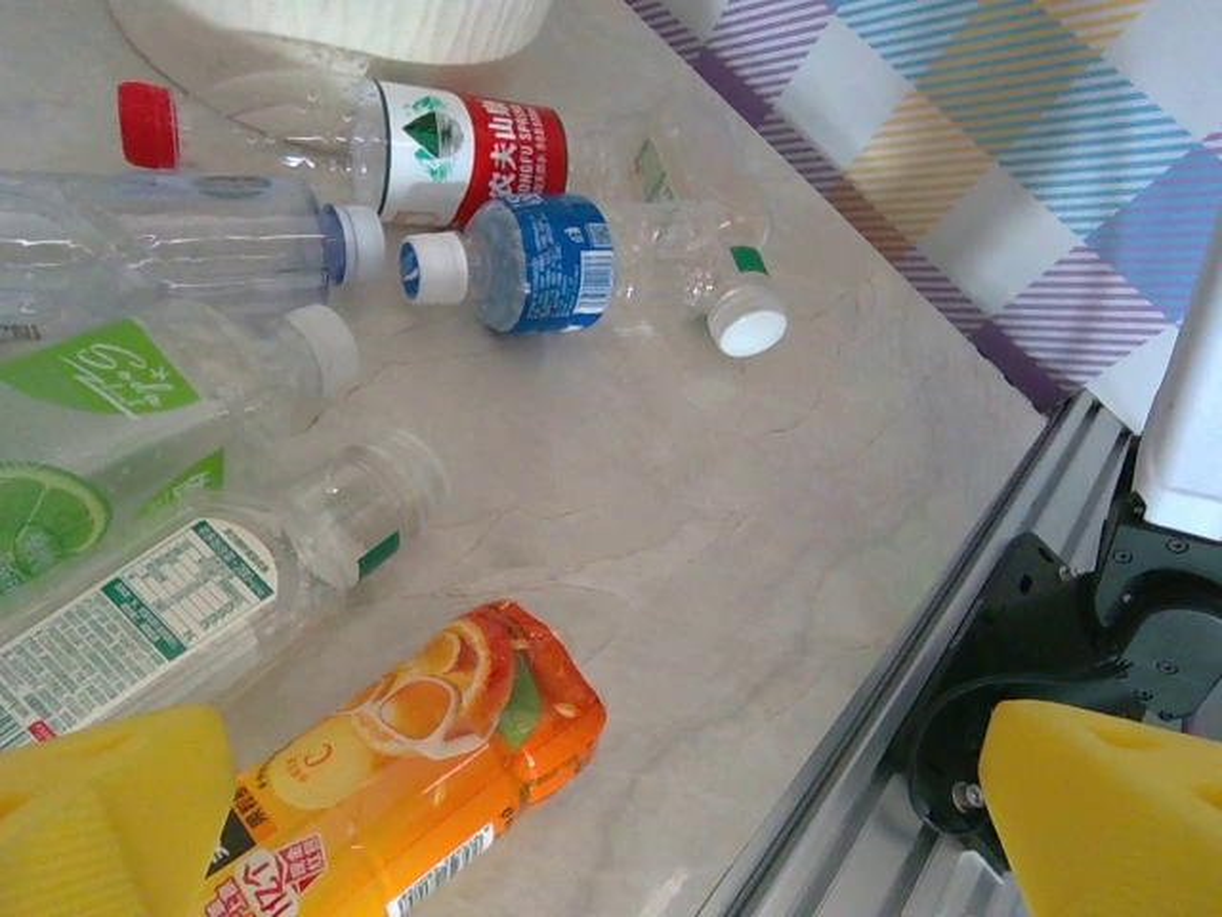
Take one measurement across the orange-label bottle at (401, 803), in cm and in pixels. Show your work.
Actual size ≈ 5.4 cm
Edges: (334, 712), (452, 873)
Size in the image = √((452 - 334)² + (873 - 712)²) = 200 px
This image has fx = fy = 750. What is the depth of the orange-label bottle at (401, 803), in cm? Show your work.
Distance from the camera = focal length × actual size / size in the image = 750 × 5.4 / 200 = 20.3 cm
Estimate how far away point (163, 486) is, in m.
0.224
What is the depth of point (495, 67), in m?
0.394
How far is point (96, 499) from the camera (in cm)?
20.9
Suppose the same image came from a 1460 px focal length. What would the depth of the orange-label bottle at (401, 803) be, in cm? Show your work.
Distance from the camera = focal length × actual size / size in the image = 1460 × 5.4 / 200 = 39.4 cm
